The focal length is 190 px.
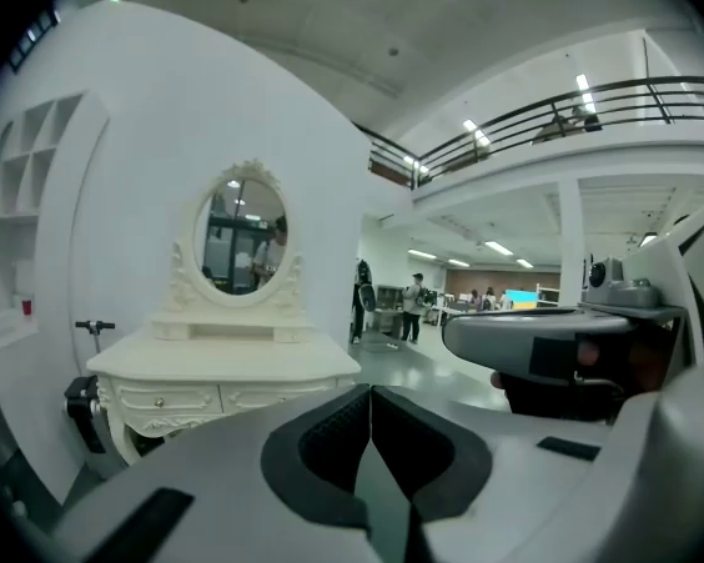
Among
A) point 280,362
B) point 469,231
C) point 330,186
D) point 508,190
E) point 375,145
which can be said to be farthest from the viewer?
point 469,231

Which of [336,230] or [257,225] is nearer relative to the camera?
[257,225]

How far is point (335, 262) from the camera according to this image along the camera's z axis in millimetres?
1067

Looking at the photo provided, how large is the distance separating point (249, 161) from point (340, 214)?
1.791 ft

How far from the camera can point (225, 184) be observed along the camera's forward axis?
0.787m

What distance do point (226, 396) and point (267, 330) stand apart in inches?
13.79

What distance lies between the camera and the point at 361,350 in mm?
2907

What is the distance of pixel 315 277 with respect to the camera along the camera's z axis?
1.008 m

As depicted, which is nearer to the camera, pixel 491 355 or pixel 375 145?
pixel 491 355

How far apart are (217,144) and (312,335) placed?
3.609 feet

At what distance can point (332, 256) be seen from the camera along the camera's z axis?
105.7cm

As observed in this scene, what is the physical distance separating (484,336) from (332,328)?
104.1 centimetres

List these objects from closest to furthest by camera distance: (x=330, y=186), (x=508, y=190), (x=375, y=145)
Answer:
(x=330, y=186) < (x=508, y=190) < (x=375, y=145)

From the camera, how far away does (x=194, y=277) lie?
0.736 meters

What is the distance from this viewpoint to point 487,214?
8.490 feet

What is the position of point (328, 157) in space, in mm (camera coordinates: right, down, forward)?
(-142, -716, 996)

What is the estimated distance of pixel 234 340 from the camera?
2.475 ft

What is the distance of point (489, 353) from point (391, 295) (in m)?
4.289

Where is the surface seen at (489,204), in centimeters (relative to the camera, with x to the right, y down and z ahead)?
(192.3, -113.2, 218.8)

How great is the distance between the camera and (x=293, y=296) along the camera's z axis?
0.938 meters

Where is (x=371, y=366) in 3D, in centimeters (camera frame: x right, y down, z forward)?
(24.7, 112.7, 234.4)

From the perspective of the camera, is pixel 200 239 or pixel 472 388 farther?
pixel 472 388

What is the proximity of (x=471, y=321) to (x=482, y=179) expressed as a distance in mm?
2778
